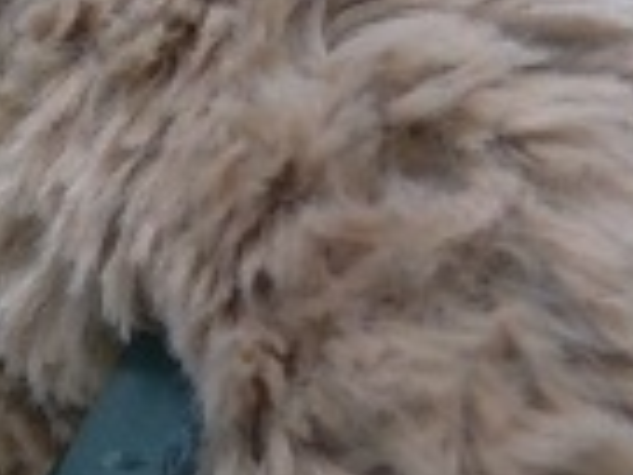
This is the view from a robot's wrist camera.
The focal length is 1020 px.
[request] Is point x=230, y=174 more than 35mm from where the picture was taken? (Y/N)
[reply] Y.
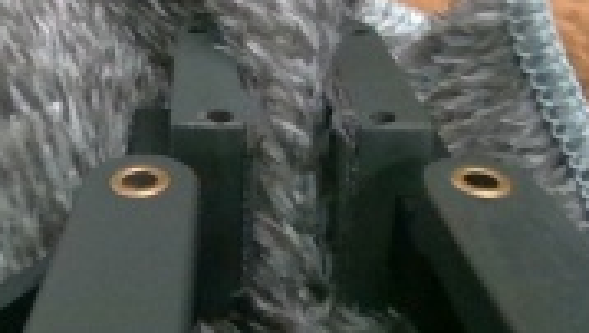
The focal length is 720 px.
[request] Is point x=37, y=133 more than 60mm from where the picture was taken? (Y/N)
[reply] Y.
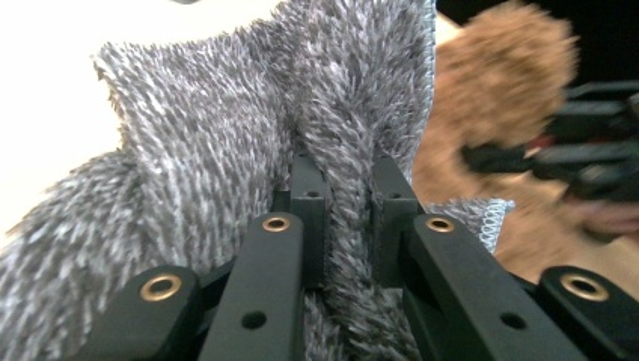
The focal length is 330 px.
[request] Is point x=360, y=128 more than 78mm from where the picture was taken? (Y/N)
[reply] Y.
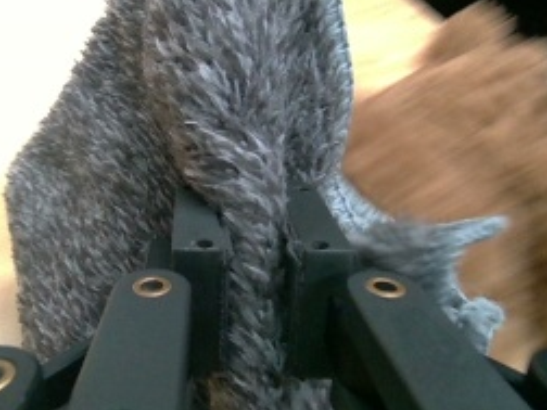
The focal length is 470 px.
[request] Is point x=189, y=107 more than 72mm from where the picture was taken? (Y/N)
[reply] Y.
